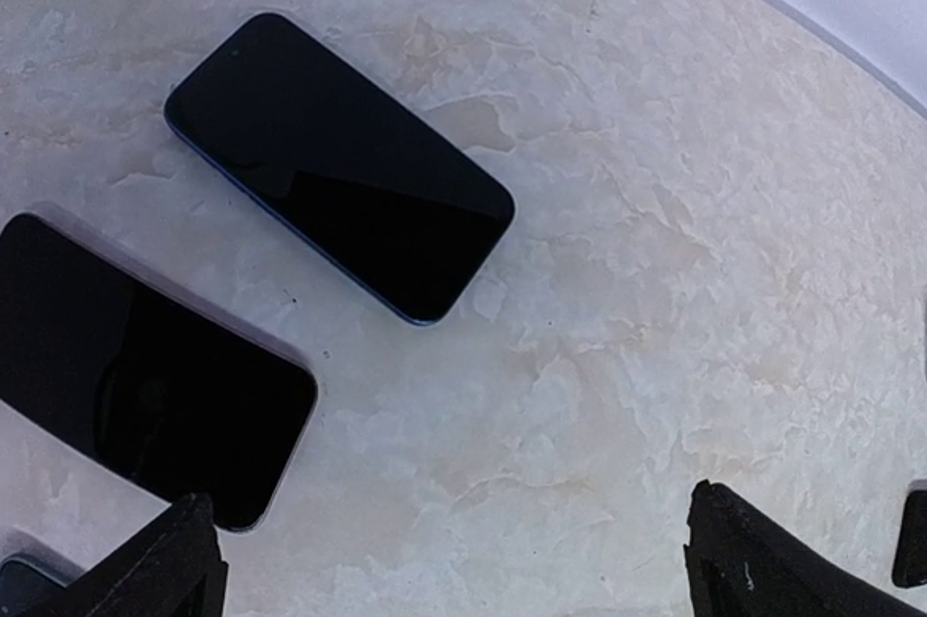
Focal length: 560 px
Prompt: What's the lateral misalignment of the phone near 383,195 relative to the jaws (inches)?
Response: left by 1.0 inches

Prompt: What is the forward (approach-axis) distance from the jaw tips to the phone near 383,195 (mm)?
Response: about 149 millimetres

